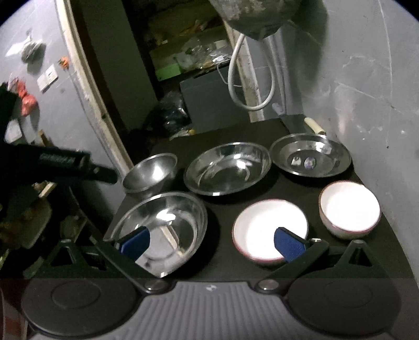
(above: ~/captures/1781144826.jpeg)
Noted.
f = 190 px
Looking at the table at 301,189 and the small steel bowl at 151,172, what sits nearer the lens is the table.
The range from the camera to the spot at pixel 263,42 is 584 mm.
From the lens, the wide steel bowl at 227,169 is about 398 mm away.
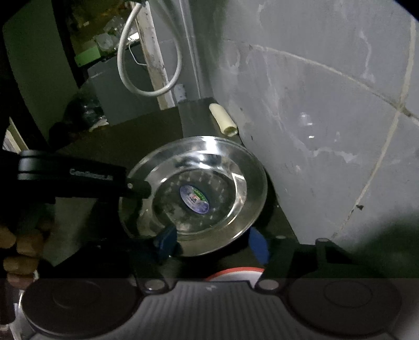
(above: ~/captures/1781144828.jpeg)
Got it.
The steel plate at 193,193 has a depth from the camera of 197 mm.
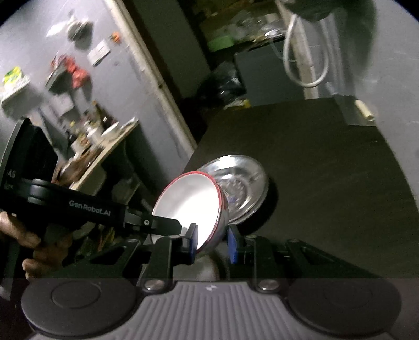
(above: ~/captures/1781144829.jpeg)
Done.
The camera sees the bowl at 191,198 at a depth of 183 mm.
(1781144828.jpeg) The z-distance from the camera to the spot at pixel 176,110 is 385 mm.
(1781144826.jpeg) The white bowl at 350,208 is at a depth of 198 mm.
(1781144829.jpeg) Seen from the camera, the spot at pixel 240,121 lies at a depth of 565 mm.
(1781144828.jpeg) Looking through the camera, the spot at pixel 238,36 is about 157 mm away.
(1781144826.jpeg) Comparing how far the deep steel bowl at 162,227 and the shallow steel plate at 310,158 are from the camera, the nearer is the deep steel bowl.
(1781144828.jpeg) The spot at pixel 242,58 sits 172 mm from the camera.
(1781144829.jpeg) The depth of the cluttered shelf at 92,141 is 1123 mm.
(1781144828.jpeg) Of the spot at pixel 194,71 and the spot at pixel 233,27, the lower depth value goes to the spot at pixel 233,27.
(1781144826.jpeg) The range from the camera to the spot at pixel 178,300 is 48 mm.
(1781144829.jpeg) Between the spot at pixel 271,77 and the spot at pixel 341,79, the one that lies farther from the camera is the spot at pixel 271,77.
